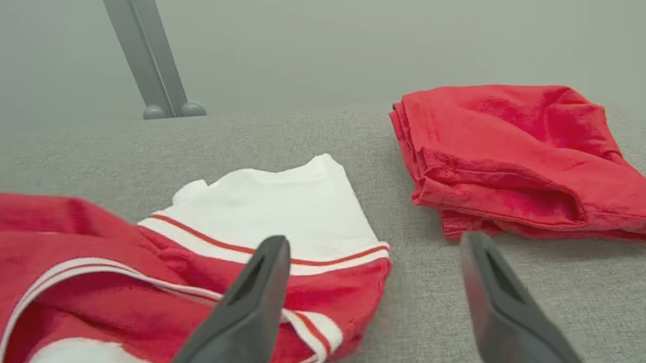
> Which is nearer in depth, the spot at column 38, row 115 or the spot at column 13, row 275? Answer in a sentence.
Out of the spot at column 38, row 115 and the spot at column 13, row 275, closest to the camera is the spot at column 13, row 275.
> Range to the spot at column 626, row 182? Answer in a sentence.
The spot at column 626, row 182 appears at a camera distance of 24.1 cm.
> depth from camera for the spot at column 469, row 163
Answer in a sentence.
Along the camera's viewing axis, the spot at column 469, row 163 is 24.4 cm out.
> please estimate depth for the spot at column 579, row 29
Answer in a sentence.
Seen from the camera, the spot at column 579, row 29 lies at a depth of 71.9 cm.
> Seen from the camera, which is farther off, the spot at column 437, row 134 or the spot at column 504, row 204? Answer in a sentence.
Of the spot at column 437, row 134 and the spot at column 504, row 204, the camera is farther from the spot at column 437, row 134.
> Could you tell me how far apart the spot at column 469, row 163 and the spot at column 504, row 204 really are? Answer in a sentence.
The distance from the spot at column 469, row 163 to the spot at column 504, row 204 is 3.2 cm.
